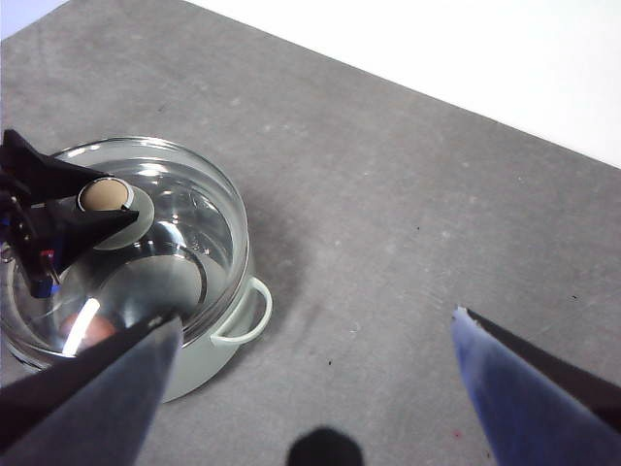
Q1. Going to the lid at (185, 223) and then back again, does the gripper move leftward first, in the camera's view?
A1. yes

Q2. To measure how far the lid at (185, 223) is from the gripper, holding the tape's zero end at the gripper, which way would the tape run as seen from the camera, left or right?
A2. left

